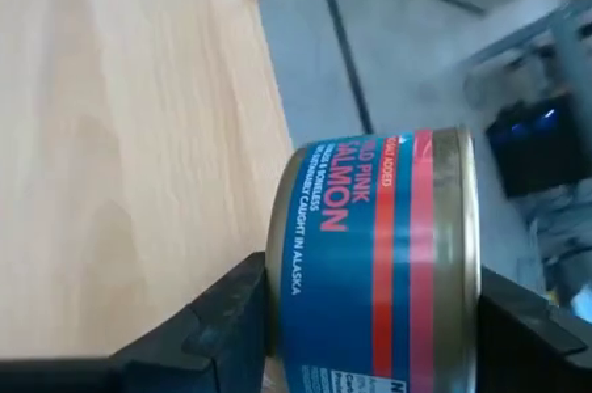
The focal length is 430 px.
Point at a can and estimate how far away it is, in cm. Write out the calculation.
Position in the image: (373, 244)
Opposite edges: (271, 284), (478, 284)
Span in pixels = 478 − 271 = 207 px
Actual span ≈ 4.1 cm
Depth = focal length × actual span / span in pixels = 430 × 4.1 / 207 = 8.5 cm
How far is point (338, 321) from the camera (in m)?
0.085
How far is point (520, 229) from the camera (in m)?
2.382
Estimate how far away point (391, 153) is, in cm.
9.3
